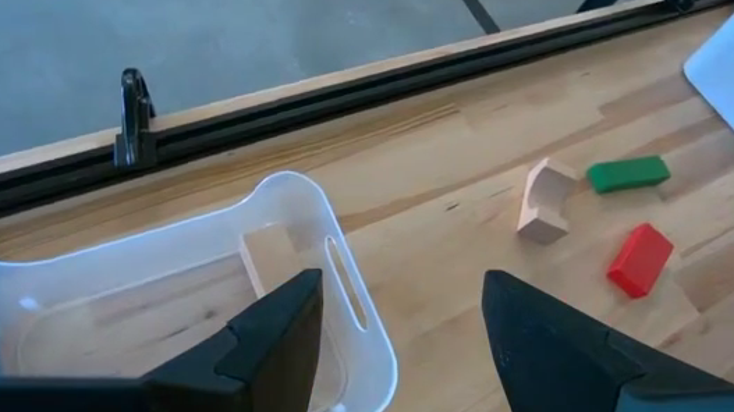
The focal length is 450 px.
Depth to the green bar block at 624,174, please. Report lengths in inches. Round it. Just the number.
16

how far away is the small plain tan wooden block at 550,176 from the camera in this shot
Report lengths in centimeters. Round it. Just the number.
37

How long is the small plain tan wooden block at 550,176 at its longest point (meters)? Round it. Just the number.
0.07

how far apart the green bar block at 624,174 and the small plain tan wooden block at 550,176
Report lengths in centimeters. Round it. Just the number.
9

